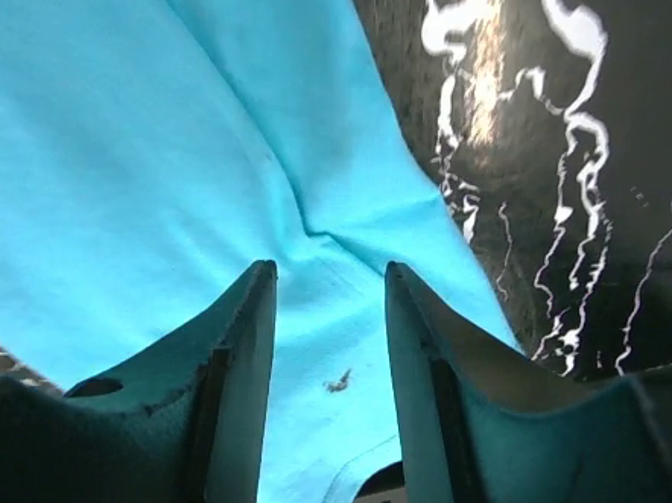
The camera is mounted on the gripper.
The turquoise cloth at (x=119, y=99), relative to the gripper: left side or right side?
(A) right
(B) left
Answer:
B
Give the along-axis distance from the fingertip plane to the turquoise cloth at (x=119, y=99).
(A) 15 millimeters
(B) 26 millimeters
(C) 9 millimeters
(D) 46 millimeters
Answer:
D
